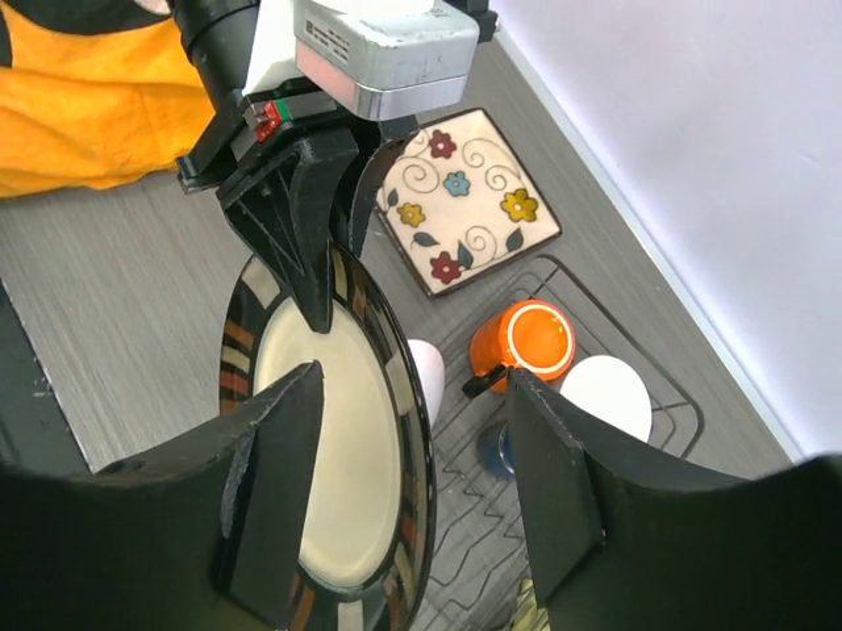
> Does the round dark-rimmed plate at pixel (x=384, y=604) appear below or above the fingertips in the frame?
The round dark-rimmed plate at pixel (x=384, y=604) appears below the fingertips in the frame.
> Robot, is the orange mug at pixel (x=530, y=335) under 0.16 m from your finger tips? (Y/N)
N
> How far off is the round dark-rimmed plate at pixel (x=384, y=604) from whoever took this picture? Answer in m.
It's about 0.235 m away.
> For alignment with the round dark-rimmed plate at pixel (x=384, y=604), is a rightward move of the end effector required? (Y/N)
N
